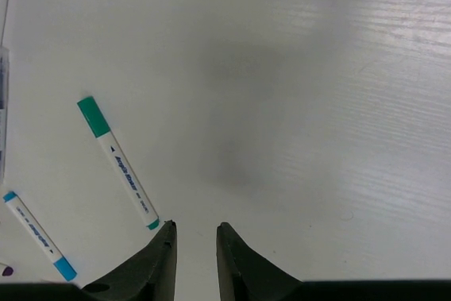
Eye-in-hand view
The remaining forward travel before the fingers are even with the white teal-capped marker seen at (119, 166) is 0.097 metres.
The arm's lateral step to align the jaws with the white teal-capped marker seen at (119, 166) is 0.065 metres left.
